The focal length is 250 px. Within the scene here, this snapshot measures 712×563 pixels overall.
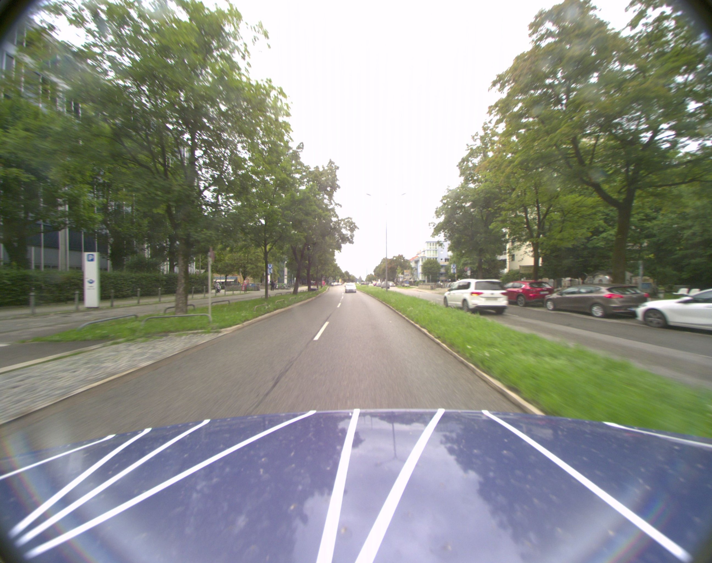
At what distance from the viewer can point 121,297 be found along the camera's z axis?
61.5 ft

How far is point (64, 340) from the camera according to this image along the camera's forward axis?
6612mm

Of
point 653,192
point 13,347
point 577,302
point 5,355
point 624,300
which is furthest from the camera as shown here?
point 653,192

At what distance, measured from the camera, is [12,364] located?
5.20m

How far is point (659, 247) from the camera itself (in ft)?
83.5

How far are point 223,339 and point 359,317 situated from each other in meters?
5.67

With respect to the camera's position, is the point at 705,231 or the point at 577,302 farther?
the point at 705,231

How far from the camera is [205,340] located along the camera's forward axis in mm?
7647

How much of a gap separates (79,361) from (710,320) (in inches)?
647

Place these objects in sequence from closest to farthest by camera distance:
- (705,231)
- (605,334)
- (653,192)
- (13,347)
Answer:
(13,347) < (605,334) < (653,192) < (705,231)

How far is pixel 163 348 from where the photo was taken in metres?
6.64

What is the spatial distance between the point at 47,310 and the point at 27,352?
1106 cm

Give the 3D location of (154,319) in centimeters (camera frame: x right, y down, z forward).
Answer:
(-792, 136, 977)

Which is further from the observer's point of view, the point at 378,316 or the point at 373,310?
the point at 373,310

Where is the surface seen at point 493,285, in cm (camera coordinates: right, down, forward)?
(547, 5, 1005)

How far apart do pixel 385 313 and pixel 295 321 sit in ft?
14.7

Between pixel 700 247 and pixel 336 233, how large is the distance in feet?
110

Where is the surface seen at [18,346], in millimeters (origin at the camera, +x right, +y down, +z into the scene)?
(-8601, 1567, 6352)

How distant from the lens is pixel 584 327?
9.07m

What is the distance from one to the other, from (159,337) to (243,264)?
5072cm

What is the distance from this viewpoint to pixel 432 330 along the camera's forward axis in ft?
23.4

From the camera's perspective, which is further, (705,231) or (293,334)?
(705,231)

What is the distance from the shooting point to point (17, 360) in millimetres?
5363
